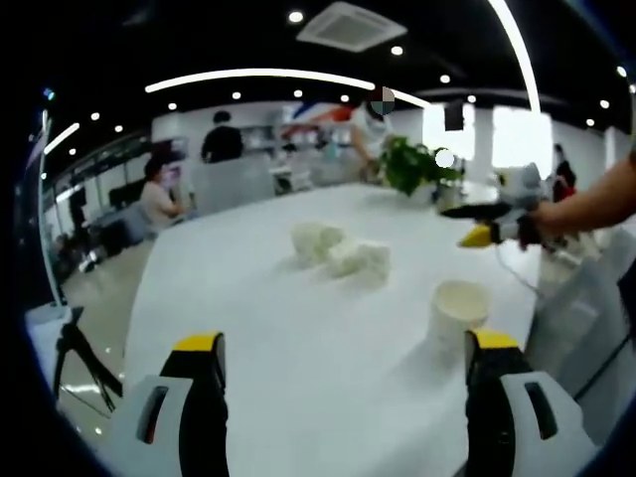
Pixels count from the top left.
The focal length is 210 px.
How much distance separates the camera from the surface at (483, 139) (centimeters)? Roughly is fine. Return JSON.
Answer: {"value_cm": 390}
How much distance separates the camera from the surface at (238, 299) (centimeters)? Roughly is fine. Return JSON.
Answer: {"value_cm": 36}
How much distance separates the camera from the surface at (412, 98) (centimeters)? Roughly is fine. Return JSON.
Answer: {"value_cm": 443}
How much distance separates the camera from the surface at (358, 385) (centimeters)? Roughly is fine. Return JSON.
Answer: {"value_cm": 21}
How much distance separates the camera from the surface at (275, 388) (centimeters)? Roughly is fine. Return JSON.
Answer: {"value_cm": 21}
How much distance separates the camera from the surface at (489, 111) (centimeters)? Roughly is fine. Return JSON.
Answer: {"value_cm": 346}
